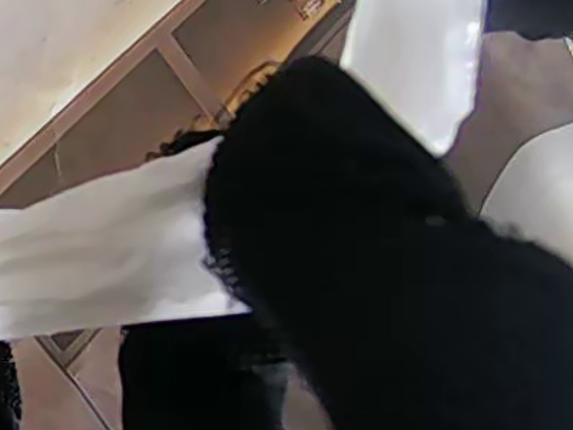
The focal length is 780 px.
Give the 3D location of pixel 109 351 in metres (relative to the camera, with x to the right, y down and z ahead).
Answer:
(-0.138, 0.111, 0.629)

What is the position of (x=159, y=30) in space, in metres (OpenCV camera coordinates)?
(-0.126, -0.188, 0.811)

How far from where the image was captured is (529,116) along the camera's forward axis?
53.14 inches

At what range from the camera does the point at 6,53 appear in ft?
2.098

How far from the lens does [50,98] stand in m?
0.665

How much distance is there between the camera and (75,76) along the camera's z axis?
0.696m

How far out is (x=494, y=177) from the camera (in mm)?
1282

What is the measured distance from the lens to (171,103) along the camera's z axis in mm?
796

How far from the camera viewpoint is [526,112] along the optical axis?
4.413 ft

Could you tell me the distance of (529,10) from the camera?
0.815ft

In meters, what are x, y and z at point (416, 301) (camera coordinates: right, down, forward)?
(0.009, 0.007, 0.068)

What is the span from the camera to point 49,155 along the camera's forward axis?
2.118ft
